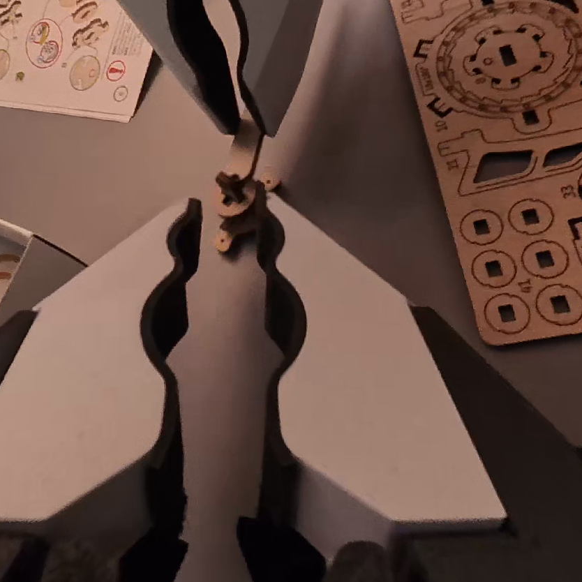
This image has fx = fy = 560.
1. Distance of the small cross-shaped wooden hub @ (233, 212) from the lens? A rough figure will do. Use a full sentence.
The estimated depth of the small cross-shaped wooden hub @ (233, 212) from the camera is 17cm.
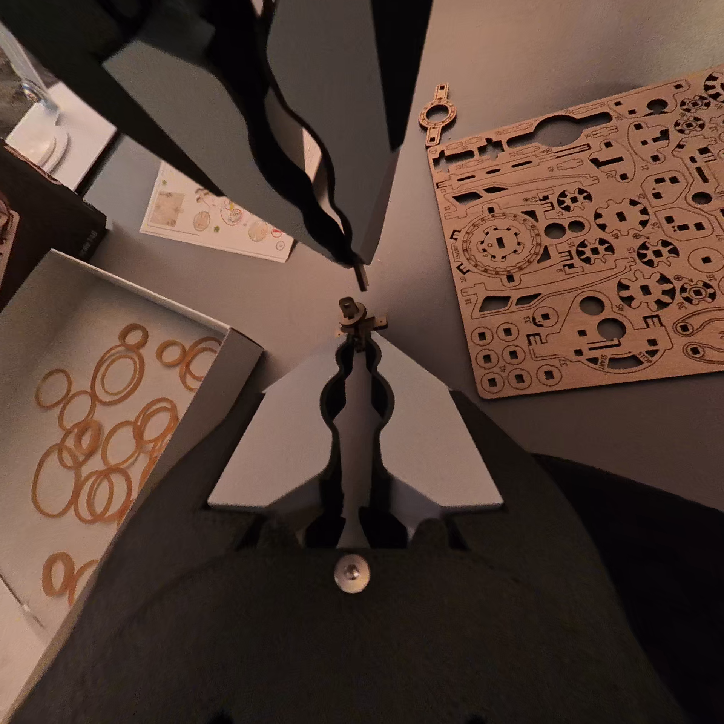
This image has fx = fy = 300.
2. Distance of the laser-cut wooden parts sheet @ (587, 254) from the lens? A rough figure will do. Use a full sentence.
The estimated depth of the laser-cut wooden parts sheet @ (587, 254) from the camera is 15cm.
